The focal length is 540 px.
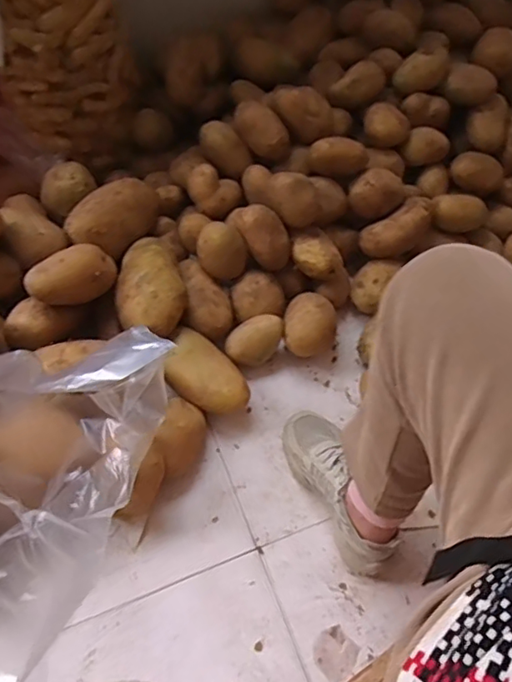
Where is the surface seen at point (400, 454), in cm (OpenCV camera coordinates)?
(16.3, 12.8, 60.7)

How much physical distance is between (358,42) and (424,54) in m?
0.140

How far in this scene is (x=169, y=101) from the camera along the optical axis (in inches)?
43.32

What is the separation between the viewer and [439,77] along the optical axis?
1036 millimetres

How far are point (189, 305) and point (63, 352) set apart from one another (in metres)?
0.222

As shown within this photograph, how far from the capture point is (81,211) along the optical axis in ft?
2.901

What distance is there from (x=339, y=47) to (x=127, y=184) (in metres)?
0.519

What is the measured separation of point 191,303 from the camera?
2.896 ft

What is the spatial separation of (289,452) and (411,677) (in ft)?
1.617

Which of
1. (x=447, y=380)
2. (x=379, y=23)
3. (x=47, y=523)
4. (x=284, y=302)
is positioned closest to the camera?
(x=47, y=523)

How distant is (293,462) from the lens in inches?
32.35

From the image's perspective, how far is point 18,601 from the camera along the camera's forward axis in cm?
45.1

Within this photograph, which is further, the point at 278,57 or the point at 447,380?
the point at 278,57

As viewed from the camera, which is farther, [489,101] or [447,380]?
[489,101]

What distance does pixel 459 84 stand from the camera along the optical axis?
1.061 metres

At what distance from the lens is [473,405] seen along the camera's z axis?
0.463 m

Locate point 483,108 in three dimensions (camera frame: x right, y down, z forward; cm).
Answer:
(45.2, -46.2, 107.5)

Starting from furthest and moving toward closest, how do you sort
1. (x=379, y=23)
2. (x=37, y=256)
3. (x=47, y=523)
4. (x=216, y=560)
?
(x=379, y=23), (x=37, y=256), (x=216, y=560), (x=47, y=523)

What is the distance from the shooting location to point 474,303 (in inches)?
18.03

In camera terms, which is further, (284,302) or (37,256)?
(284,302)

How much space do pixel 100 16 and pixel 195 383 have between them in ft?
2.041

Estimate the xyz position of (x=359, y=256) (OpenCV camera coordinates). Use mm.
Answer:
(204, -166, 1063)

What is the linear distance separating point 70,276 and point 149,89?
492 mm
